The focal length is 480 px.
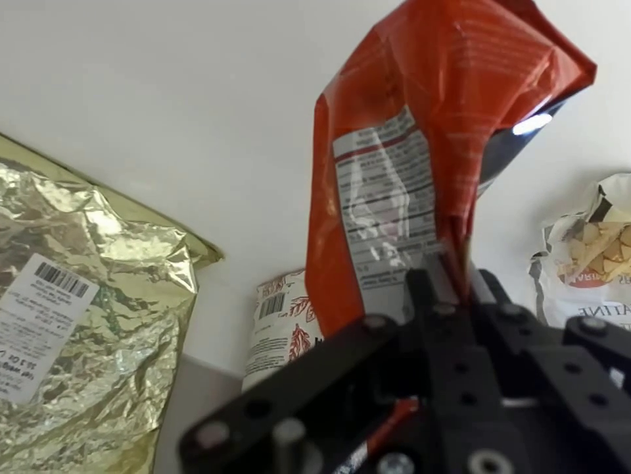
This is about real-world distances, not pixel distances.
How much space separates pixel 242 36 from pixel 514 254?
31.6 cm

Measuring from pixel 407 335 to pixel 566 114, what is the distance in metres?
0.28

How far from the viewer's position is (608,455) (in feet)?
0.23

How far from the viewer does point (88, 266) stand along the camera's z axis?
45.1 cm

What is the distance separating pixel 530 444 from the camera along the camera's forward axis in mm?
83

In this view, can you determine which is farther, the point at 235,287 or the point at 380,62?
the point at 235,287

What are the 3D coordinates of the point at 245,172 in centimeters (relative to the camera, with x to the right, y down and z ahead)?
(-6.1, -5.7, 42.9)

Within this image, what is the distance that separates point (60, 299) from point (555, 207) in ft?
1.42

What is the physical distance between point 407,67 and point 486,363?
3.74 inches

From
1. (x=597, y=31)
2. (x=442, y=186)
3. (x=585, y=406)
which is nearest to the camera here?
(x=585, y=406)

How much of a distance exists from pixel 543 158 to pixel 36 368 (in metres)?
0.44

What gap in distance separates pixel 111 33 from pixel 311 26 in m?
0.14

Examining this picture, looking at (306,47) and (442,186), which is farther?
(306,47)

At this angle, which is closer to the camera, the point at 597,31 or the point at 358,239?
the point at 358,239

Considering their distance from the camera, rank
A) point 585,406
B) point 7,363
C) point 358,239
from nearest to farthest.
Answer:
point 585,406, point 358,239, point 7,363

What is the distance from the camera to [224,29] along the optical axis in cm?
32.8

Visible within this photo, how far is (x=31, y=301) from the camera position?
16.58 inches

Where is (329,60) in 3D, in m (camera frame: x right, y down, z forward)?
(0.010, -0.121, 0.332)

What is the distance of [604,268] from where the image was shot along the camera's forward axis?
0.40 m

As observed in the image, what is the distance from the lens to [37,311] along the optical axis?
0.42 m

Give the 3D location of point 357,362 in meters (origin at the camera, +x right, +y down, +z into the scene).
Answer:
(0.009, 0.027, 0.105)

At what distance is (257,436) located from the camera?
86 millimetres

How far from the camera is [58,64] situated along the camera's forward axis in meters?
0.37
